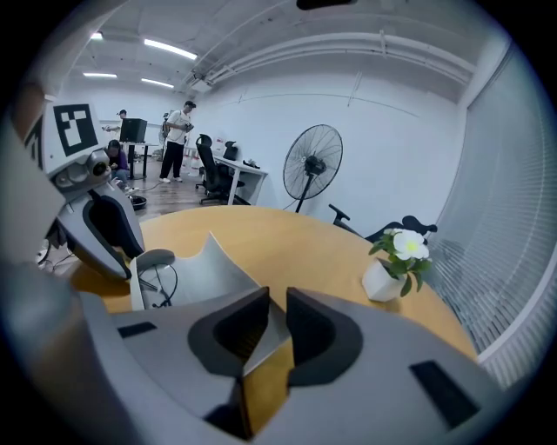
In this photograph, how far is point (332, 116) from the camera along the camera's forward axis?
1.361 meters

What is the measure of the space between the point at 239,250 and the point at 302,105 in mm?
2285

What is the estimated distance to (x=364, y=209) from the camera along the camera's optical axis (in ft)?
4.353

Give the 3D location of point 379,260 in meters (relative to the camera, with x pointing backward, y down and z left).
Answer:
(-0.217, 0.076, -0.200)

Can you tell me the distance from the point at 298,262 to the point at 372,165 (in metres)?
1.558

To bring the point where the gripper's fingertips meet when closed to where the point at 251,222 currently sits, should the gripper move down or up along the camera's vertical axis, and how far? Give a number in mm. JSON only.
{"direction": "up", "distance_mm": 51}

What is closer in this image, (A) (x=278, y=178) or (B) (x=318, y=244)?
(B) (x=318, y=244)

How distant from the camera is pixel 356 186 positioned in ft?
4.432

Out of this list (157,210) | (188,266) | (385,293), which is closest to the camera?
(188,266)

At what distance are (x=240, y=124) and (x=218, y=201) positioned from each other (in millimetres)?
1716

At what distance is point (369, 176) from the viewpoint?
1.249m

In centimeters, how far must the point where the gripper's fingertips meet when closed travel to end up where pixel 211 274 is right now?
9.6

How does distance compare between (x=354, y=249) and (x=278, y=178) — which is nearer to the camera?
(x=354, y=249)

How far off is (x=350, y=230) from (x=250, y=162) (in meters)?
1.988

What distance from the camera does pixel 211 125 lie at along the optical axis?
290.8 cm

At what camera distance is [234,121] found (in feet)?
7.931

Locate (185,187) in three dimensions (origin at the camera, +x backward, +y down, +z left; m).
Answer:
(-2.324, -0.728, 1.942)

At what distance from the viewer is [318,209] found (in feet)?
5.466

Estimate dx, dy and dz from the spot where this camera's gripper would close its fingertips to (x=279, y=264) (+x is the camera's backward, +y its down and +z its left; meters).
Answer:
(-0.122, 0.024, -0.008)

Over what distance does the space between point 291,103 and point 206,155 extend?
1.533m

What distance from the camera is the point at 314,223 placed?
508mm

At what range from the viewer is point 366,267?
326 mm

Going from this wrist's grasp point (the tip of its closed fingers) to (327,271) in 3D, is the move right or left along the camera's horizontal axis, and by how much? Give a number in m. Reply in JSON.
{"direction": "right", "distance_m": 0.108}

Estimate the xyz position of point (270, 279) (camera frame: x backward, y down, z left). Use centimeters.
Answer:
(-19.0, 8.8, 1.4)

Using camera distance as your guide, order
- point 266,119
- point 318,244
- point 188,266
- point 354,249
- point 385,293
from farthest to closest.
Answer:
point 266,119
point 354,249
point 318,244
point 385,293
point 188,266

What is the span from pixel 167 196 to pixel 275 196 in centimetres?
181.7

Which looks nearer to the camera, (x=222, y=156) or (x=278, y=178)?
(x=278, y=178)
